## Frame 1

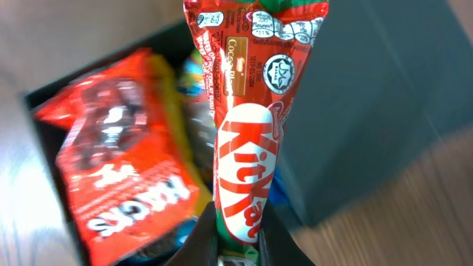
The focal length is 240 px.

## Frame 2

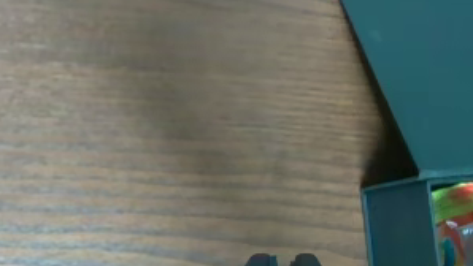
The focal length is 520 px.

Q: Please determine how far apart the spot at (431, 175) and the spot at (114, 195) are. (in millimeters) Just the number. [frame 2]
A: 197
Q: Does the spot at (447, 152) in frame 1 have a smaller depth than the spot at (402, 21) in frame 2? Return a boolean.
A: True
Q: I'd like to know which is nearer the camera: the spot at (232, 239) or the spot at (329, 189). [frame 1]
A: spot at (232, 239)
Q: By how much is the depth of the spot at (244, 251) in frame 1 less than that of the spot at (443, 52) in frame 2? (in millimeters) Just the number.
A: 311
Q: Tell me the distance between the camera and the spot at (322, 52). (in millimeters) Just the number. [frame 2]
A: 394
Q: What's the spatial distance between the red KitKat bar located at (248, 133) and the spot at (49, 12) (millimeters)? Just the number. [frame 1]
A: 365
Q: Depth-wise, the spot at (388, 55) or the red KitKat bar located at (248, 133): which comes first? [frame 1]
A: red KitKat bar located at (248, 133)
